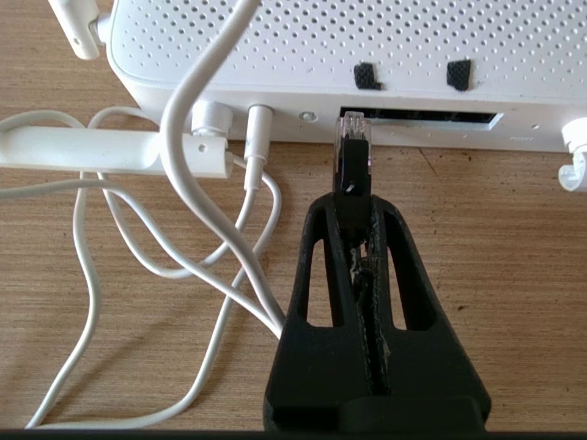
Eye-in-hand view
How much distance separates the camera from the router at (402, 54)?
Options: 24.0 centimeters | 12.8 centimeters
12.8 centimeters
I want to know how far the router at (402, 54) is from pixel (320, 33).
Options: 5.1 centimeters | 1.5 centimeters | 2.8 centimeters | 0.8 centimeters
2.8 centimeters
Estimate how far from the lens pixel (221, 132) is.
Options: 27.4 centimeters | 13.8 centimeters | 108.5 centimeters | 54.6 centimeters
13.8 centimeters
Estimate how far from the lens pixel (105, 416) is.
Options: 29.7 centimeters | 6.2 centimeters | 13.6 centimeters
13.6 centimeters
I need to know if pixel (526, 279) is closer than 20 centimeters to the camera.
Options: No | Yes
Yes
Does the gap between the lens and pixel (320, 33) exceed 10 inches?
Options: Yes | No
No
